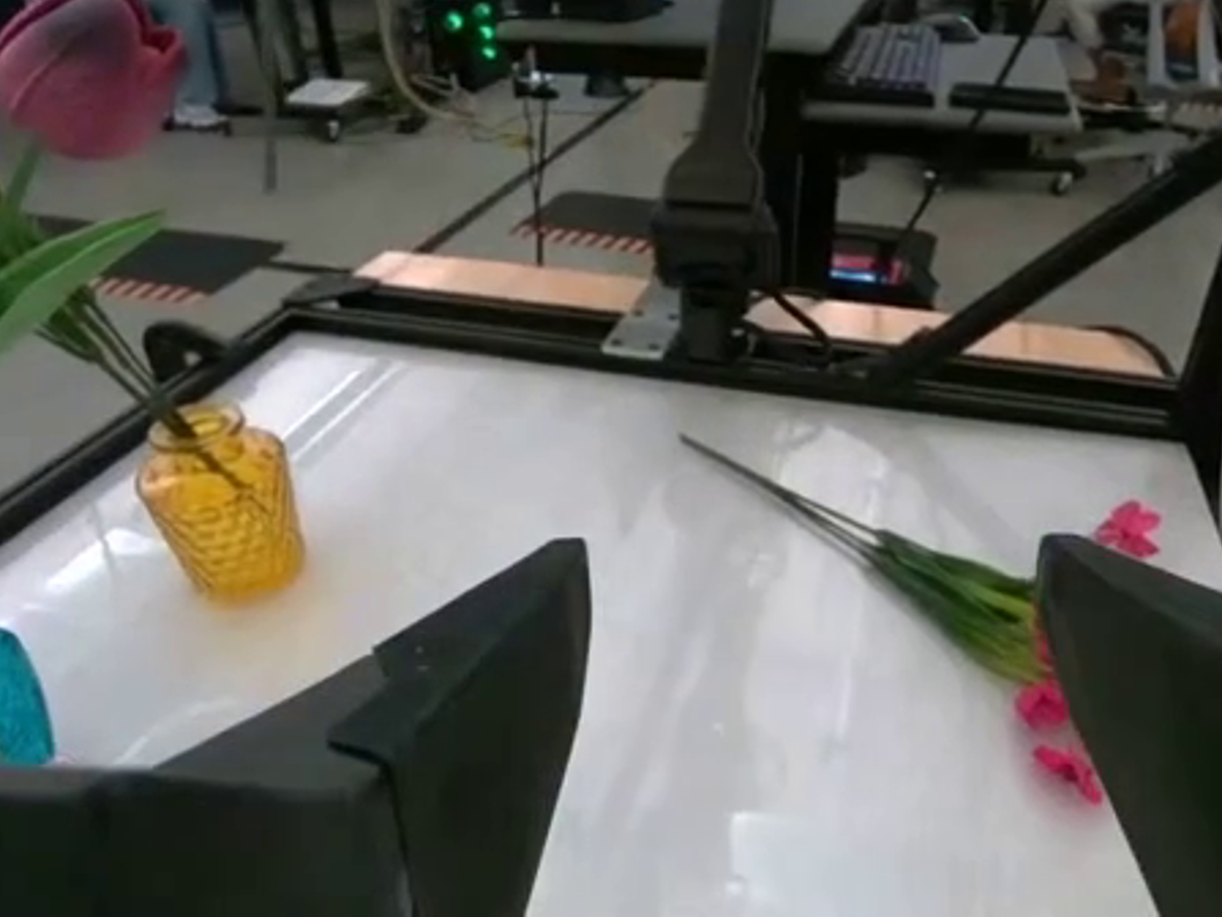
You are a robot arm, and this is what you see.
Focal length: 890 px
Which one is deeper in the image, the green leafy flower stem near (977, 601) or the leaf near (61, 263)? The green leafy flower stem
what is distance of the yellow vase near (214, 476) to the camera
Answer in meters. 0.468 meters
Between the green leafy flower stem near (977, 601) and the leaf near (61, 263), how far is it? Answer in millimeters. 421 millimeters
